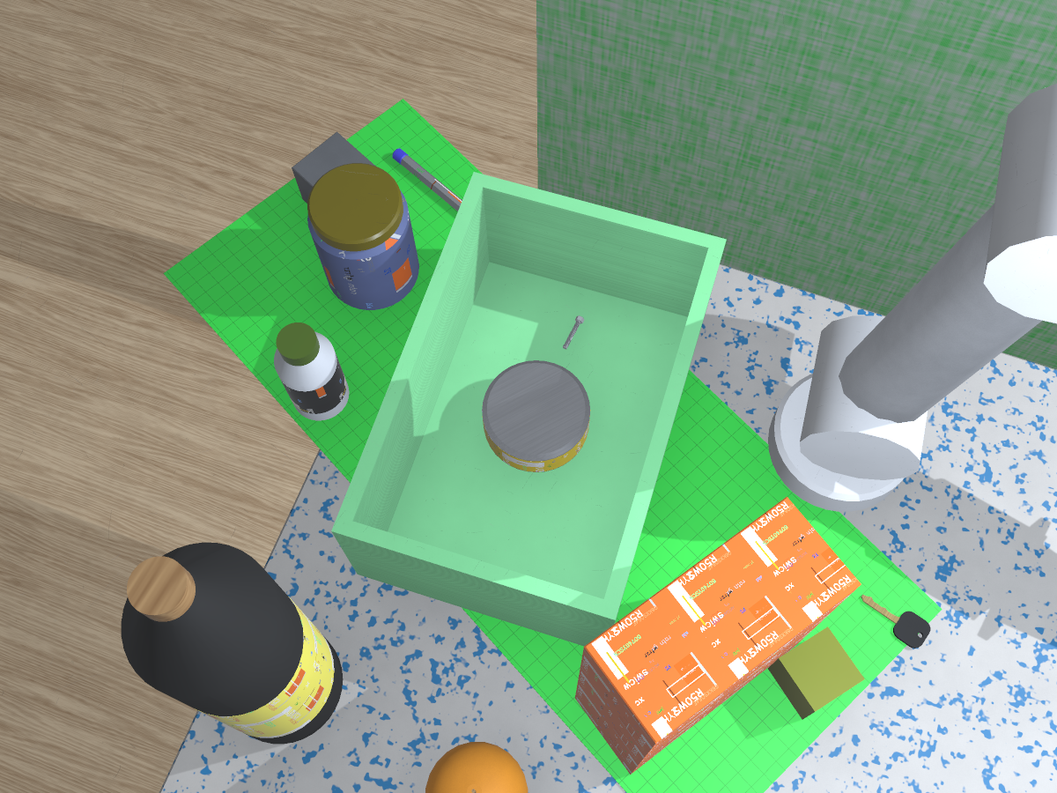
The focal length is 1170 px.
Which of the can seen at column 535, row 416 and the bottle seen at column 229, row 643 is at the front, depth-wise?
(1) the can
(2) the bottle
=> (2)
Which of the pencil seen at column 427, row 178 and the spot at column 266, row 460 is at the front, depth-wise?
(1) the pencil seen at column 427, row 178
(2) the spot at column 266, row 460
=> (1)
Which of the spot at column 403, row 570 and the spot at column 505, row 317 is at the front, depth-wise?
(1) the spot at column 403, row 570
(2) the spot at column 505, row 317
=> (1)
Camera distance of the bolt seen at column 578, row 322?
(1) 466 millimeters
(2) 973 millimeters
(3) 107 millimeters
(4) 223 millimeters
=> (2)
